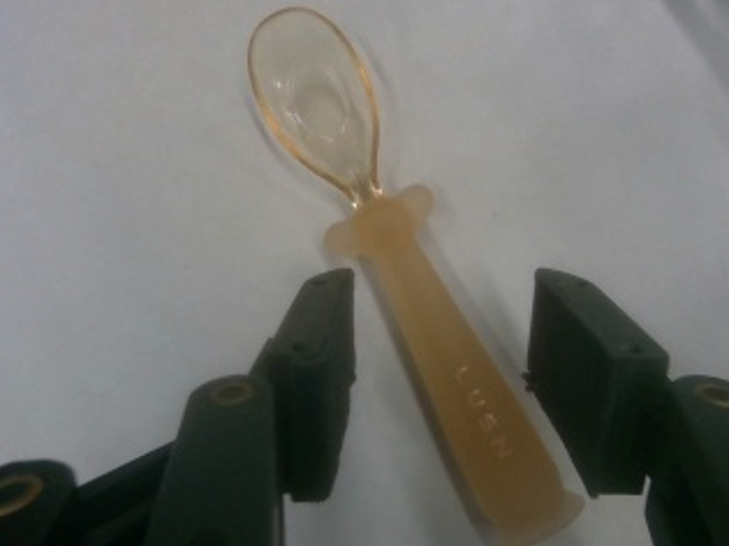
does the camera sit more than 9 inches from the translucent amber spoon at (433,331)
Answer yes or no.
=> No.
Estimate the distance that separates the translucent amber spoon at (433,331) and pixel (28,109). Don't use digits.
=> Five inches.
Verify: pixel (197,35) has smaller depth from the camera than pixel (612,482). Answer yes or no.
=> No.
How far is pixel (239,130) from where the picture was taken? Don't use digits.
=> Five inches.
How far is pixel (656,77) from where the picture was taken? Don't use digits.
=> Five inches.
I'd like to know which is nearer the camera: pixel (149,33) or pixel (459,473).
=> Pixel (459,473).
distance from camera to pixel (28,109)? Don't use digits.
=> Six inches.
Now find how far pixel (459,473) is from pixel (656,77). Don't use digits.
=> Five inches.
